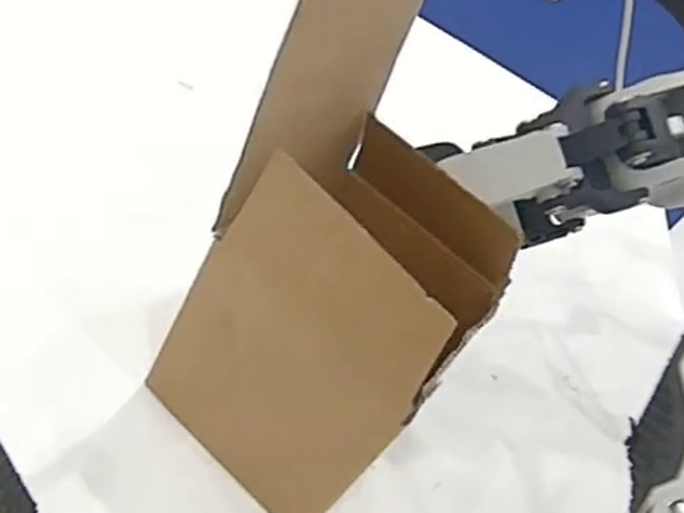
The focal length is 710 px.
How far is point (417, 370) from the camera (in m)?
0.207
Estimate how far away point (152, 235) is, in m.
0.322
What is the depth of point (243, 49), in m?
0.469
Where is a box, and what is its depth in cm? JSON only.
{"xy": [349, 271], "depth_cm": 20.9}
